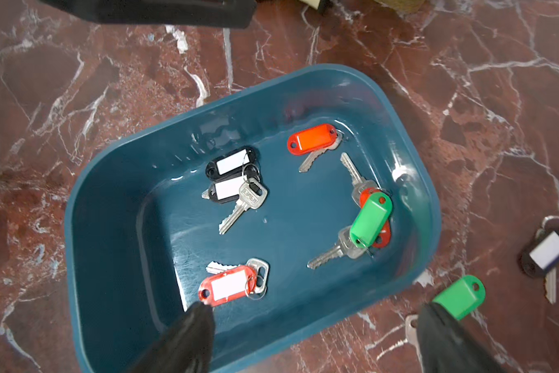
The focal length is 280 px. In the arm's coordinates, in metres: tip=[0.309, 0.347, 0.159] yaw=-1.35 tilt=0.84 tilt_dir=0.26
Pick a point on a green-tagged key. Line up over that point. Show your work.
Green-tagged key: at (460, 296)
Spot straight below the gripper: (322, 290)
Gap right in the image: about 0.111 m
Gap up in the image: about -0.003 m
Image right, in the arm's axes = (cos(yaw), sin(yaw)) = (cos(-1.35), sin(-1.35)) = (0.219, -0.976)
Image up, in the arm's axes = (-sin(yaw), cos(yaw)) = (0.976, 0.219)
Move = gap right * image right + gap up * image up = 0.111 * (0.219, -0.976) + (-0.003) * (0.976, 0.219) = (0.021, -0.109) m
New position = tip + move = (0.309, 0.347) + (0.021, -0.109) = (0.330, 0.238) m
Length of the move = sqrt(0.021^2 + (-0.109)^2) = 0.111 m
Lined up before moving (within 0.02 m)? 0.111 >= 0.02, so no
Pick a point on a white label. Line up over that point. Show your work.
White label: at (228, 285)
Spot straight below the gripper: (322, 290)
Gap right in the image: about -0.078 m
Gap up in the image: about 0.003 m
Image right, in the arm's axes = (cos(yaw), sin(yaw)) = (cos(-1.35), sin(-1.35)) = (0.219, -0.976)
Image up, in the arm's axes = (-sin(yaw), cos(yaw)) = (0.976, 0.219)
Move = gap right * image right + gap up * image up = -0.078 * (0.219, -0.976) + 0.003 * (0.976, 0.219) = (-0.014, 0.077) m
New position = tip + move = (0.309, 0.347) + (-0.014, 0.077) = (0.295, 0.424) m
Length of the move = sqrt((-0.014)^2 + 0.077^2) = 0.078 m
Lined up before moving (within 0.02 m)? 0.078 >= 0.02, so no
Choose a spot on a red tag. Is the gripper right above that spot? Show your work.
Red tag: at (311, 138)
Spot straight below the gripper: (322, 290)
Gap right in the image: about -0.011 m
Gap up in the image: about 0.124 m
Image right, in the arm's axes = (cos(yaw), sin(yaw)) = (cos(-1.35), sin(-1.35)) = (0.219, -0.976)
Image up, in the arm's axes = (-sin(yaw), cos(yaw)) = (0.976, 0.219)
Move = gap right * image right + gap up * image up = -0.011 * (0.219, -0.976) + 0.124 * (0.976, 0.219) = (0.119, 0.038) m
New position = tip + move = (0.309, 0.347) + (0.119, 0.038) = (0.428, 0.385) m
Length of the move = sqrt(0.119^2 + 0.038^2) = 0.125 m
Lined up (within 0.02 m)? 0.125 >= 0.02, so no
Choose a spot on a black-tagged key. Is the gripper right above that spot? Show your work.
Black-tagged key: at (547, 250)
Spot straight below the gripper: (322, 290)
Gap right in the image: about 0.187 m
Gap up in the image: about 0.030 m
Image right, in the arm's axes = (cos(yaw), sin(yaw)) = (cos(-1.35), sin(-1.35)) = (0.219, -0.976)
Image up, in the arm's axes = (-sin(yaw), cos(yaw)) = (0.976, 0.219)
Move = gap right * image right + gap up * image up = 0.187 * (0.219, -0.976) + 0.030 * (0.976, 0.219) = (0.070, -0.176) m
New position = tip + move = (0.309, 0.347) + (0.070, -0.176) = (0.379, 0.171) m
Length of the move = sqrt(0.070^2 + (-0.176)^2) = 0.189 m
Lined up (within 0.02 m)? 0.189 >= 0.02, so no
